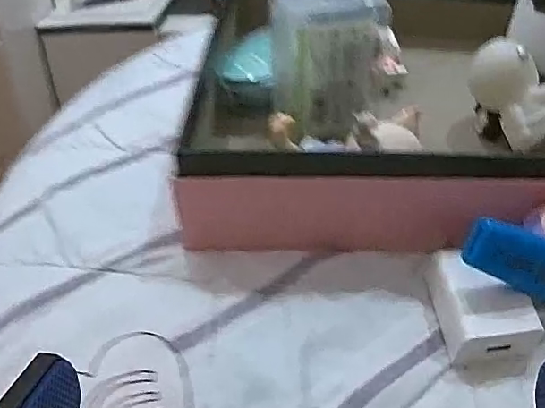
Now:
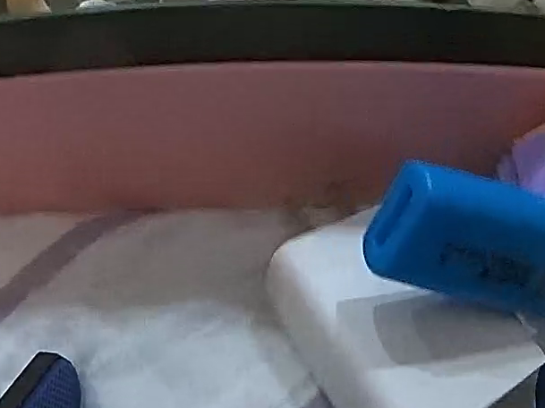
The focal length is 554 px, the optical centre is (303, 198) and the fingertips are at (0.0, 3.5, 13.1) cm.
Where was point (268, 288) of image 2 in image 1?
[412, 285]
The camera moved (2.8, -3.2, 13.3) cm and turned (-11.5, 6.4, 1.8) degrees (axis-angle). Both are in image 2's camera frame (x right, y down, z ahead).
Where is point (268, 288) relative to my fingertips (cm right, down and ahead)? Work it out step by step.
Same point in image 1: (412, 285)
Lens distortion: small
With the camera's turn undone = (412, 285) rotated by (11.5, -6.4, -1.8) degrees = (349, 170)
Parallax in y = 170 − 288 = -118 px
Pixels from centre = 170 − 198 = -28 px
Depth = (focal length × move down − pixels from centre × move ahead) ÷ parallax = (554 × (-3.2) − (-28) × 13.3) ÷ (-118) = (-1772.8 − (-372.4)) ÷ (-118) = -1400.4 ÷ (-118) = 11.9 cm
Right of the camera = (x − centre x) × depth ÷ focal length = (268 − 303) × 11.9 ÷ 554 = -0.8 cm
Down from the camera = (y − centre y) × depth ÷ focal length = (288 − 198) × 11.9 ÷ 554 = 1.9 cm
Offset = (right, down, depth) − fingertips = (-0.8, 1.9, 11.9) − (0.0, 3.5, 13.1) = (-0.8, -1.6, -1.2) cm
Would the fingertips close on that exact spot? maybe
